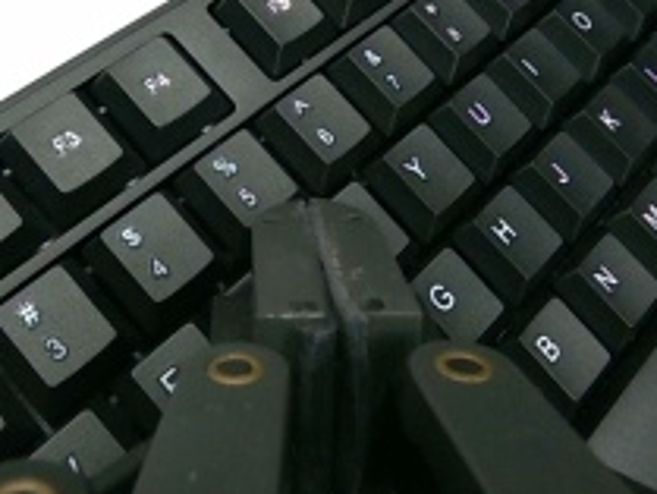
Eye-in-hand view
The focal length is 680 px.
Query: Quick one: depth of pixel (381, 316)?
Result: Approx. 3.0 in.
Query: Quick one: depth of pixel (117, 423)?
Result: Approx. 3.8 in.
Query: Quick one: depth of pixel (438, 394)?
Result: Approx. 2.7 in.
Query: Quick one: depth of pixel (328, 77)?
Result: Approx. 5.0 in.
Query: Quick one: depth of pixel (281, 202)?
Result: Approx. 4.4 in.
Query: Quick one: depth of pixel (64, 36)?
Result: Approx. 5.3 in.
